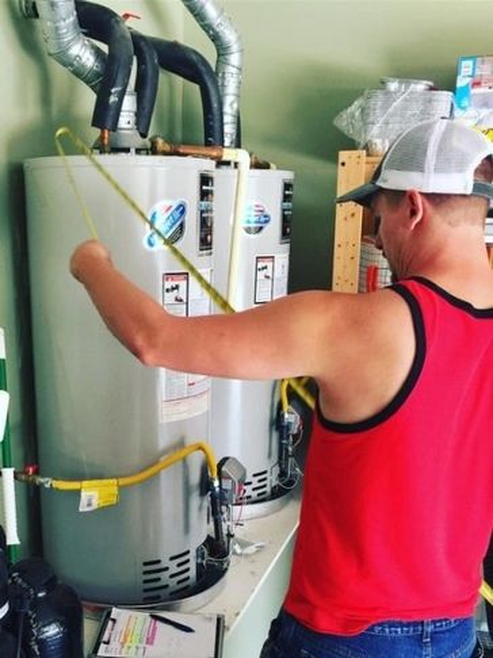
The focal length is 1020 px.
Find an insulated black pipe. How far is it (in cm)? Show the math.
Pixel: (198, 76)
Edges: (169, 41), (222, 145)
Span in the image = √((222 - 169)² + (145 - 41)²) = 117 px
Real span ≈ 36.8 cm
Depth = focal length × real span / span in the image = 1020 × 36.8 / 117 = 320.8 cm
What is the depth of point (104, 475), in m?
2.751
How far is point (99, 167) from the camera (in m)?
2.589
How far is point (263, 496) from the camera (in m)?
3.506
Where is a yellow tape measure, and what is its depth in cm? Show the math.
Pixel: (146, 221)
Edges: (54, 137), (312, 408)
Span in the image = √((312 - 54)² + (408 - 137)²) = 374 px
Real span ≈ 99.1 cm
Depth = focal length × real span / span in the image = 1020 × 99.1 / 374 = 270.3 cm
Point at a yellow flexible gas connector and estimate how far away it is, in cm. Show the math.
Pixel: (129, 478)
Edges: (16, 478), (213, 458)
Span in the image = √((213 - 16)² + (478 - 458)²) = 198 px
Real span ≈ 53.2 cm
Depth = focal length × real span / span in the image = 1020 × 53.2 / 198 = 274.1 cm
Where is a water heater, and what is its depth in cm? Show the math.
Pixel: (114, 382)
Edges: (114, 159), (126, 601)
Span in the image = √((126 - 114)² + (601 - 159)²) = 442 px
Real span ≈ 119.5 cm
Depth = focal length × real span / span in the image = 1020 × 119.5 / 442 = 275.8 cm
